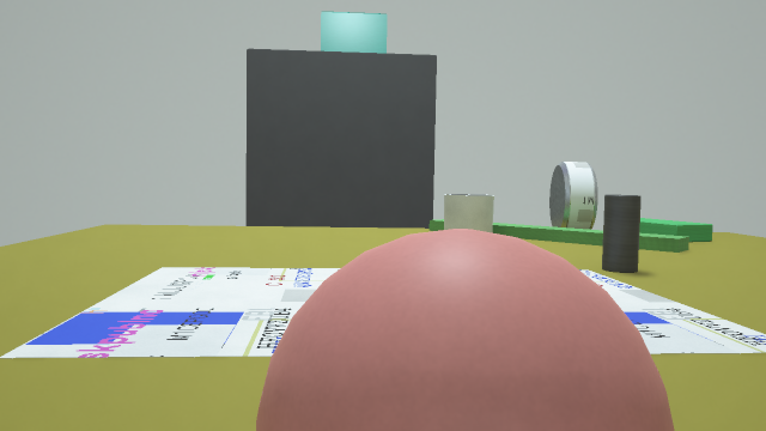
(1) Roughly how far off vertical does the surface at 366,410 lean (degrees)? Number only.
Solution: 27
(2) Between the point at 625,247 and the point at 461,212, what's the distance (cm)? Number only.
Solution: 23
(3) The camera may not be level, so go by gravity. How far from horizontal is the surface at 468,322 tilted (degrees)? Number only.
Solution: 50
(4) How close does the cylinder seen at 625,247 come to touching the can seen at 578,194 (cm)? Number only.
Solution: 22
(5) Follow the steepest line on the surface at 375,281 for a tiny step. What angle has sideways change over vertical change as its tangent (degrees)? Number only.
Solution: 53
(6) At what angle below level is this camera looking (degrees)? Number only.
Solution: 4
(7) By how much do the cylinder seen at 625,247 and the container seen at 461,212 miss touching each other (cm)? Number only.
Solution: 20
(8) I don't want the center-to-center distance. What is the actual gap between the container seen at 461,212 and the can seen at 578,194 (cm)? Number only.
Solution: 8
